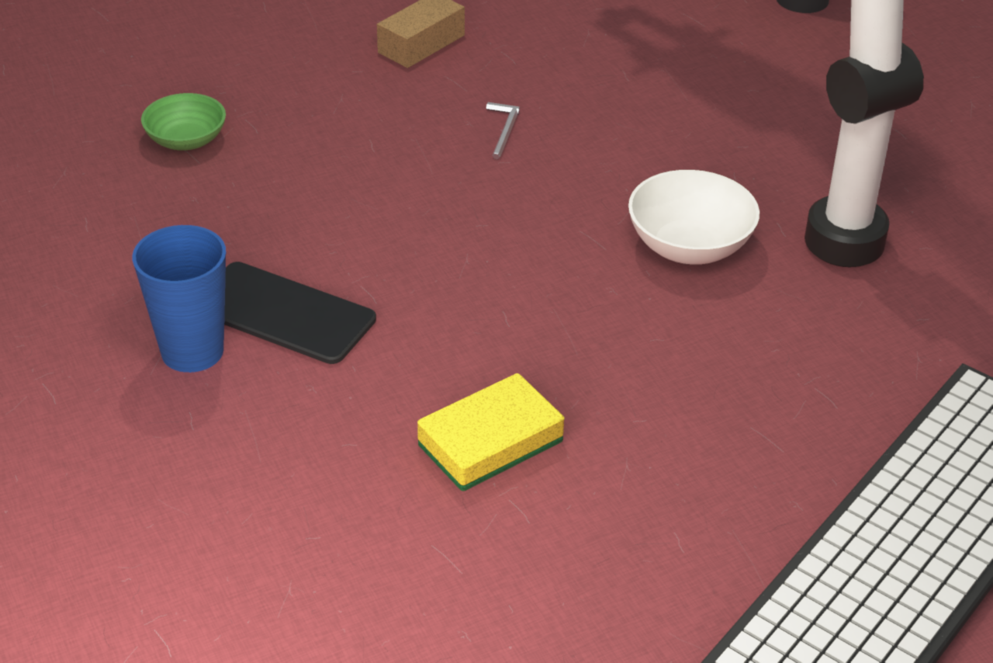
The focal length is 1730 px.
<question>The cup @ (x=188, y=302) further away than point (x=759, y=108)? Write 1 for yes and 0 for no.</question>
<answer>0</answer>
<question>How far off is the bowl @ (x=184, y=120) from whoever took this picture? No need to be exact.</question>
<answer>The bowl @ (x=184, y=120) sits 175 centimetres from the camera.</answer>
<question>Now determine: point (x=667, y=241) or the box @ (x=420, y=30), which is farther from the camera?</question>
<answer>As for point (x=667, y=241) and the box @ (x=420, y=30), the farther away is the box @ (x=420, y=30).</answer>
